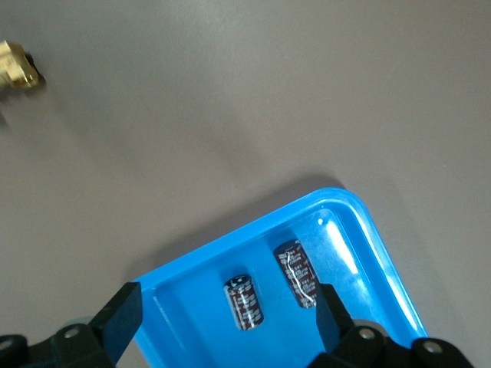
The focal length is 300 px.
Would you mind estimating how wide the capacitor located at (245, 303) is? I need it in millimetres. Edge to edge, the capacitor located at (245, 303) spans 27mm.
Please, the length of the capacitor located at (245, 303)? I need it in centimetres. Judging from the image, the capacitor located at (245, 303) is about 5.0cm long.
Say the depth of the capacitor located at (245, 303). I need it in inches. Measured from the camera, the capacitor located at (245, 303) is 11.1in away.
